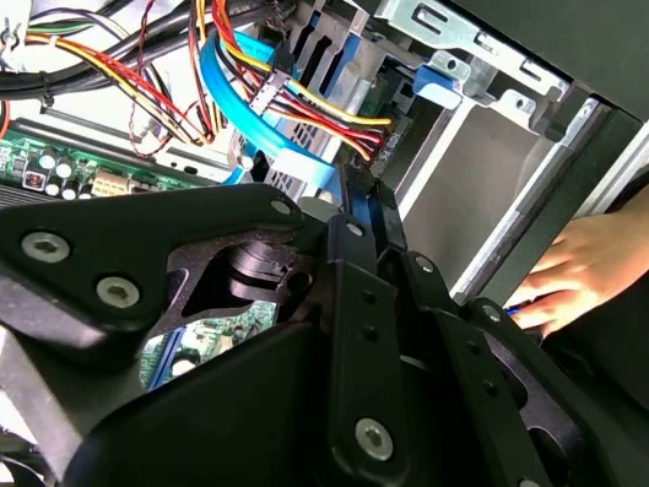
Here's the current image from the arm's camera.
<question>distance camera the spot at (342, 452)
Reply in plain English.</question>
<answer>Looking through the camera, the spot at (342, 452) is about 6.1 centimetres away.</answer>
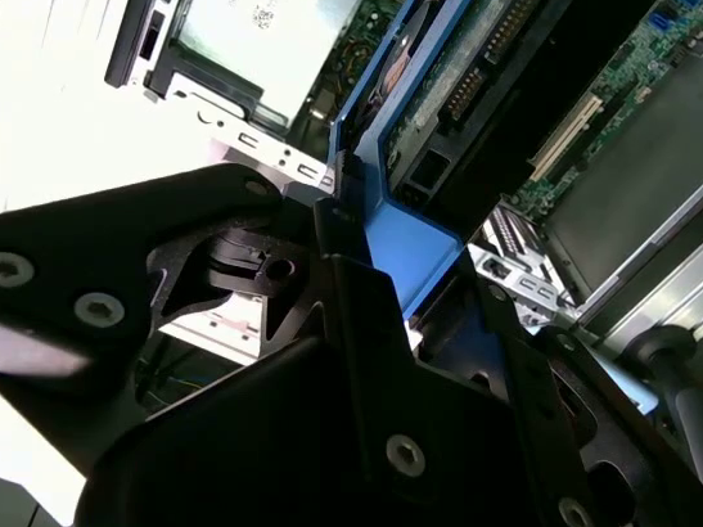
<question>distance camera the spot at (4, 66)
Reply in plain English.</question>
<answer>Looking through the camera, the spot at (4, 66) is about 43.3 centimetres away.</answer>
